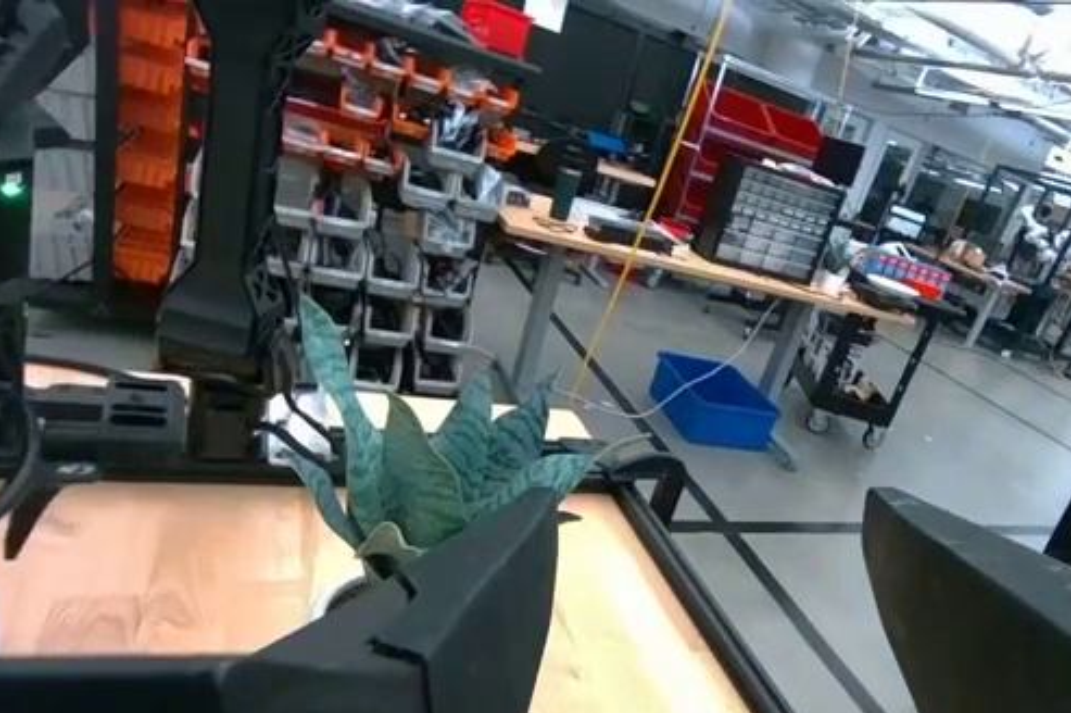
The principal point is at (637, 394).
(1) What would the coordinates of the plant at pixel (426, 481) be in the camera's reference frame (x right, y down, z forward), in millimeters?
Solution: -102, 41, 336
